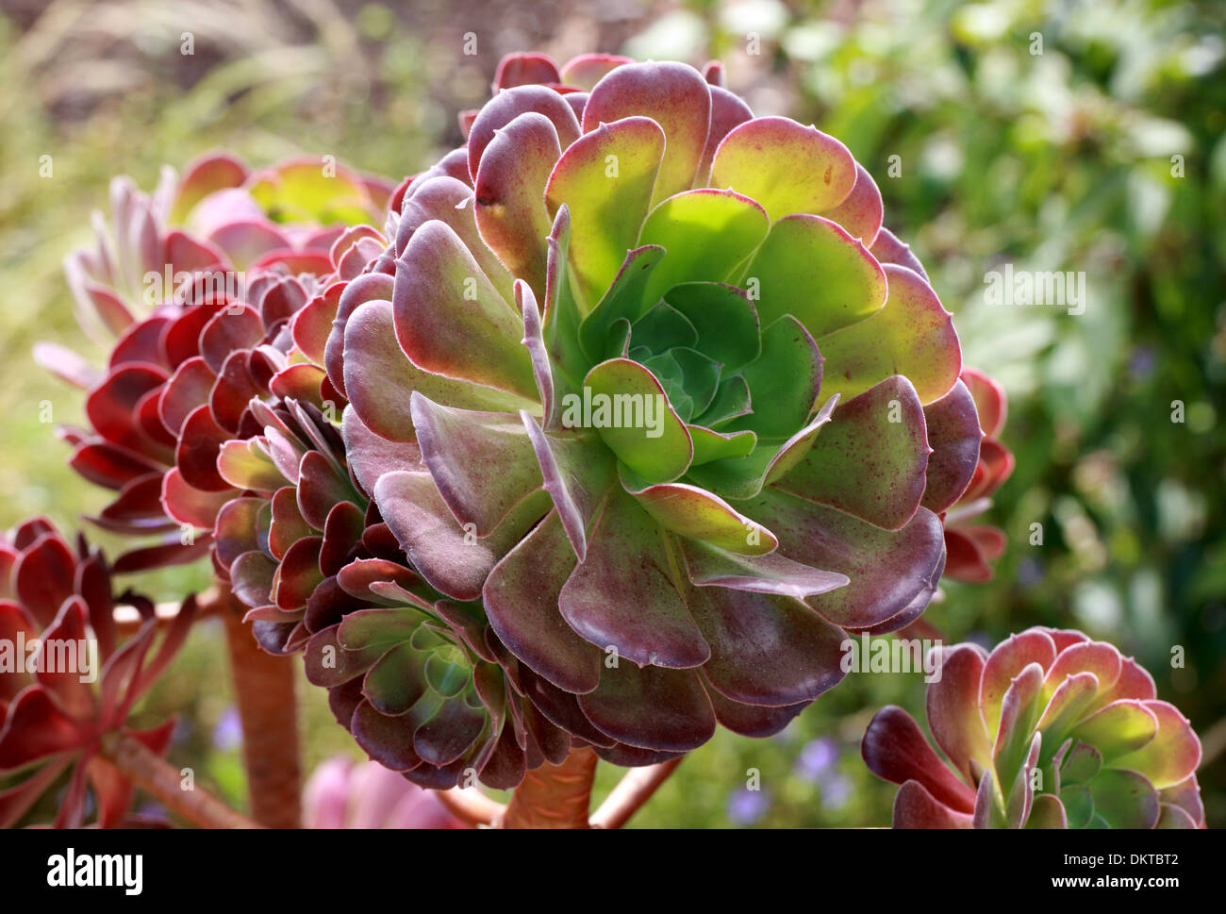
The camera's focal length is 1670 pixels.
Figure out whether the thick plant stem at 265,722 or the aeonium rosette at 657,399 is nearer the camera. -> the aeonium rosette
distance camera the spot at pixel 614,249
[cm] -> 43.2 cm
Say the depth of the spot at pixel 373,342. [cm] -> 40.0 cm
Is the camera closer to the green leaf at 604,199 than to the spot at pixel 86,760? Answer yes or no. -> yes
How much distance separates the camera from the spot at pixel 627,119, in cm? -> 40.9 cm
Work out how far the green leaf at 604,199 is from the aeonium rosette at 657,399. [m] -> 0.058 m
